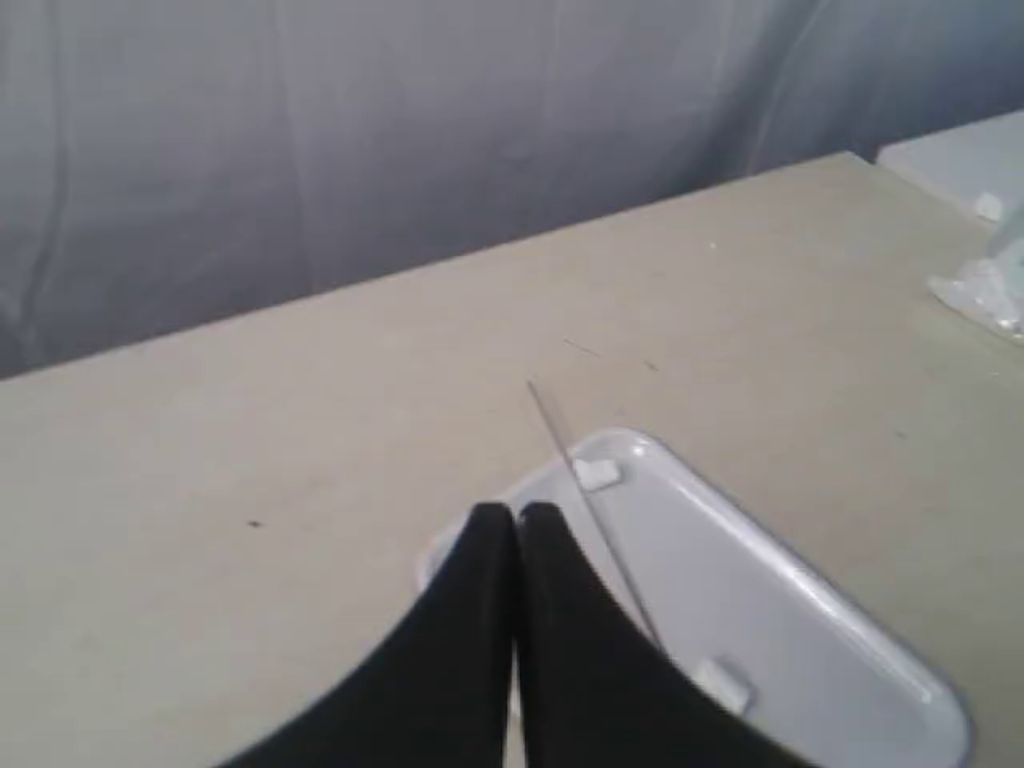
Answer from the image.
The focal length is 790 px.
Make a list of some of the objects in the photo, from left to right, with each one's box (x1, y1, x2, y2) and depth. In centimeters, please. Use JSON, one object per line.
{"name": "white plastic tray", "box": [501, 429, 971, 768], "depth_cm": 43.3}
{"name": "small white block", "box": [573, 459, 622, 491], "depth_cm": 51.7}
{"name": "clear plastic bag", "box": [928, 206, 1024, 344], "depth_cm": 68.6}
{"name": "small white block", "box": [974, 192, 1005, 222], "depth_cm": 83.6}

